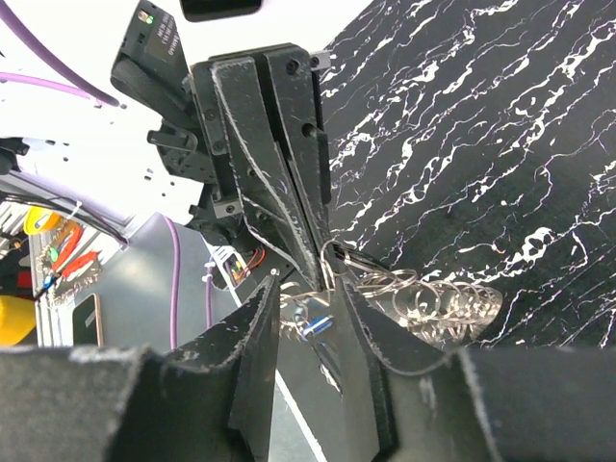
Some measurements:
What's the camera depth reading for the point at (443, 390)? 38 mm
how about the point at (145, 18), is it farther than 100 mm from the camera yes
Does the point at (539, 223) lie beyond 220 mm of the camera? yes
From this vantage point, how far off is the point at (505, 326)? 400 mm
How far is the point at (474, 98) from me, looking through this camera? 525 mm
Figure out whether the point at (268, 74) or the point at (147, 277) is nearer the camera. the point at (268, 74)
